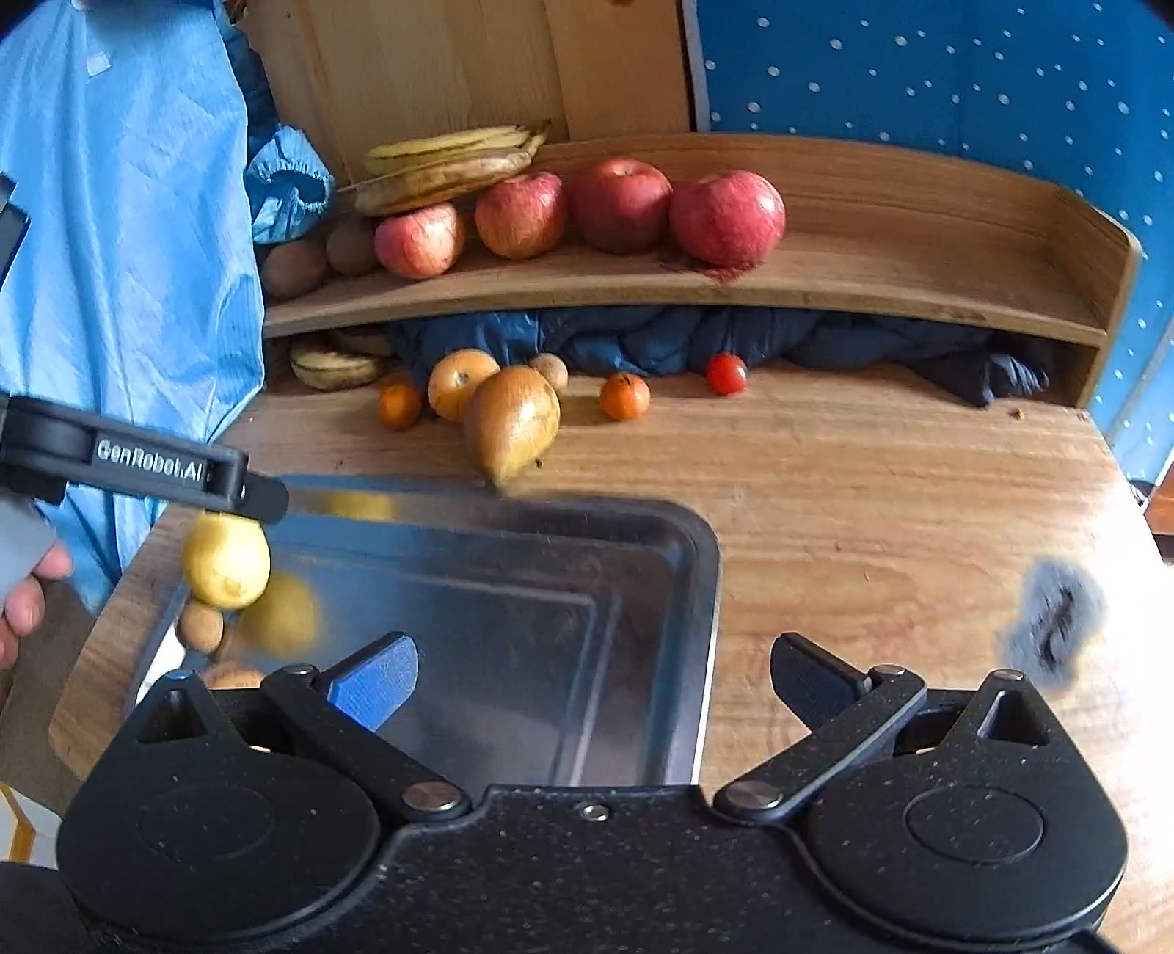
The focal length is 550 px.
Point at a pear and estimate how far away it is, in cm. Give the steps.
Position in the image: (511, 415)
Edge pixels: (470, 452), (551, 387)
Size in pixels = sqrt((551 - 470)^2 + (452 - 387)^2) = 104 px
Actual size ≈ 5.6 cm
Depth = focal length * actual size / size in pixels = 550 * 5.6 / 104 = 29.6 cm
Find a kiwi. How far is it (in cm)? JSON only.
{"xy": [295, 266], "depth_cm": 37.5}
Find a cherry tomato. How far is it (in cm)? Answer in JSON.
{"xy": [727, 369], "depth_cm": 32.0}
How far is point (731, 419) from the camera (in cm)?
31.7
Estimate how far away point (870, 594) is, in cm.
22.6
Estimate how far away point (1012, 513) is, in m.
0.237
